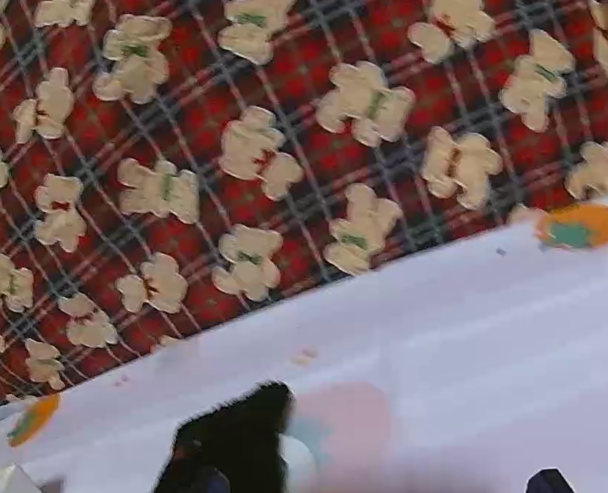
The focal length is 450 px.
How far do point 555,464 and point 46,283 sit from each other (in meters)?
0.447

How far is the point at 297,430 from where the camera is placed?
240 mm

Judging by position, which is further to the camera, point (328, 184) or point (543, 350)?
point (328, 184)

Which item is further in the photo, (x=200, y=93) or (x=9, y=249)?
(x=9, y=249)

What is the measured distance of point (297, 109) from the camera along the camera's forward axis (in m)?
0.351

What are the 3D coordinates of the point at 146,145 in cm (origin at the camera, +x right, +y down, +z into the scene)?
(-13.2, -8.9, 35.8)

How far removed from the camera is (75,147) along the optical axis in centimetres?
34.9

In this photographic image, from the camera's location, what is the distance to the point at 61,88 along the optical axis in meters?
0.331

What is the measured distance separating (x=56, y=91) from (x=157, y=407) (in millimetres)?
283

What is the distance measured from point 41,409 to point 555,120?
2.042ft

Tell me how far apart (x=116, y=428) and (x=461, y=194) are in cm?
35.8

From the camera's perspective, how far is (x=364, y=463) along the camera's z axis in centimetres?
19.5

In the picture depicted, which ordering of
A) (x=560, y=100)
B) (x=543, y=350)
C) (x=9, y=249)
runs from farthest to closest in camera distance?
(x=9, y=249)
(x=560, y=100)
(x=543, y=350)

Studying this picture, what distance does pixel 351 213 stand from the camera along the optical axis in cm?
38.9

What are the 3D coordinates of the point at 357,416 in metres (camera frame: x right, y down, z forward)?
(0.028, 0.092, 0.231)

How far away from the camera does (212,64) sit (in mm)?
335

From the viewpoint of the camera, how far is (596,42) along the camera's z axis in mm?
307

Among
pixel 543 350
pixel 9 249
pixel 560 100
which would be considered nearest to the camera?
pixel 543 350

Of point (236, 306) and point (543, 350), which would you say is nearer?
point (543, 350)

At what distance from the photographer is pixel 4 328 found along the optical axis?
422mm

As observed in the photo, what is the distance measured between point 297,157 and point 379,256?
0.383ft

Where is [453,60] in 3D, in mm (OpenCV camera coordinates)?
(113, -160, 337)

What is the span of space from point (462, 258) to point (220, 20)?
0.278 m
